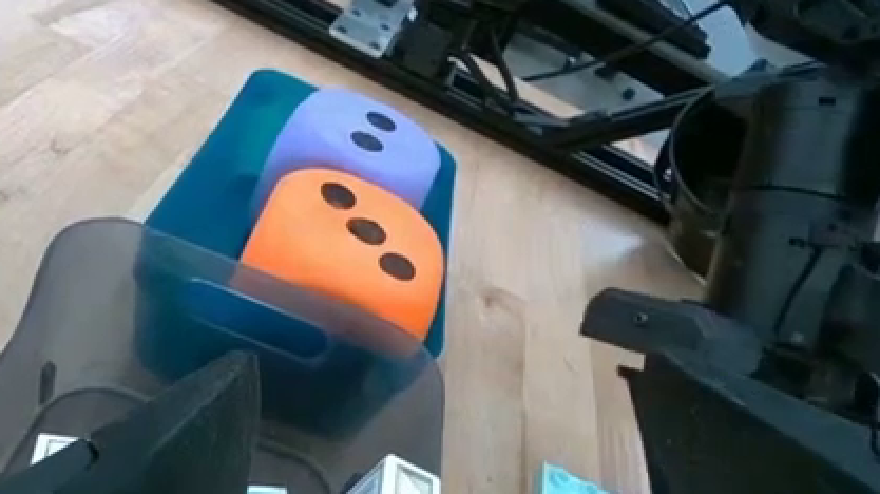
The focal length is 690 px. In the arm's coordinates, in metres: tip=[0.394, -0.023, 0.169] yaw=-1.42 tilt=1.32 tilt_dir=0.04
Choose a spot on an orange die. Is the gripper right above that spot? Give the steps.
Orange die: at (345, 245)
Going straight down, the gripper lands: below the image
Gap right in the image ≈ 0.008 m
Gap up in the image ≈ 0.145 m
Image right, in the arm's axes = (cos(yaw), sin(yaw)) = (cos(-1.42), sin(-1.42)) = (0.150, -0.989)
Image up, in the arm's axes = (-sin(yaw), cos(yaw)) = (0.989, 0.150)
Move = gap right × image right + gap up × image up = 0.008 × (0.150, -0.989) + 0.145 × (0.989, 0.150) = (0.145, 0.014) m
Target = tip + move = (0.394, -0.023) + (0.145, 0.014) = (0.539, -0.009) m
Distance to move = √(0.145² + 0.014²) = 0.146 m
Lined up (within 0.02 m)? 0.146 ≥ 0.02, so no
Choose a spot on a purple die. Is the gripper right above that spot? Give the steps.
Purple die: at (368, 150)
Going straight down, the gripper lands: below the image
Gap right in the image ≈ 0.014 m
Gap up in the image ≈ 0.222 m
Image right, in the arm's axes = (cos(yaw), sin(yaw)) = (cos(-1.42), sin(-1.42)) = (0.150, -0.989)
Image up, in the arm's axes = (-sin(yaw), cos(yaw)) = (0.989, 0.150)
Move = gap right × image right + gap up × image up = 0.014 × (0.150, -0.989) + 0.222 × (0.989, 0.150) = (0.222, 0.019) m
Target = tip + move = (0.394, -0.023) + (0.222, 0.019) = (0.616, -0.004) m
Distance to move = √(0.222² + 0.019²) = 0.223 m
Lined up (within 0.02 m)? 0.223 ≥ 0.02, so no
